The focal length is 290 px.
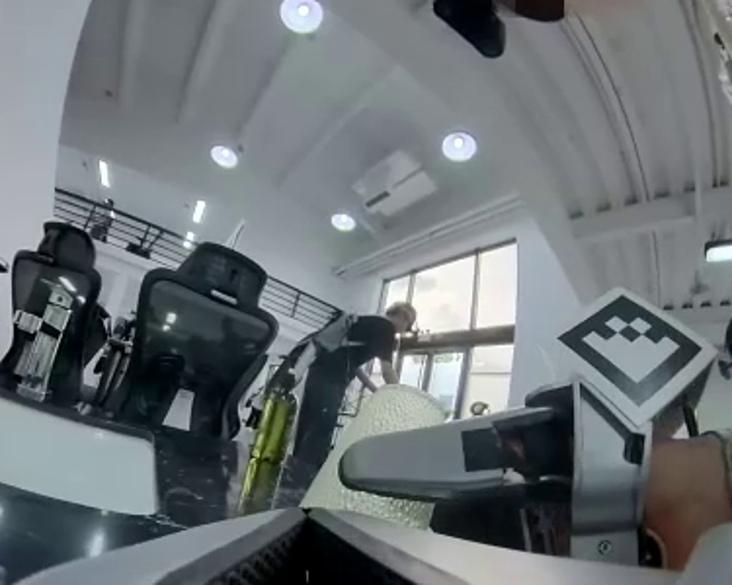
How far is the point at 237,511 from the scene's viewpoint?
22.9 cm

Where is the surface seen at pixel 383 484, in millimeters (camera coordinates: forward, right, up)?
(113, 11, -83)

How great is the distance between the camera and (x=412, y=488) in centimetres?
10.9

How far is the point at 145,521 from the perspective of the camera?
0.14 metres

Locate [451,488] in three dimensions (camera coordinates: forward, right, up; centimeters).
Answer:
(10.5, 3.9, -7.9)

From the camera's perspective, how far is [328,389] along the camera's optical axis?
138.2cm

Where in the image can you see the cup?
(405, 408)

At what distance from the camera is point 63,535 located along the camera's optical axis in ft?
0.24

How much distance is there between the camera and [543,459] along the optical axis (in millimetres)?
111

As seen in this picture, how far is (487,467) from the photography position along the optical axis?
108 mm

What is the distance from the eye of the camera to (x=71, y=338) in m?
0.77
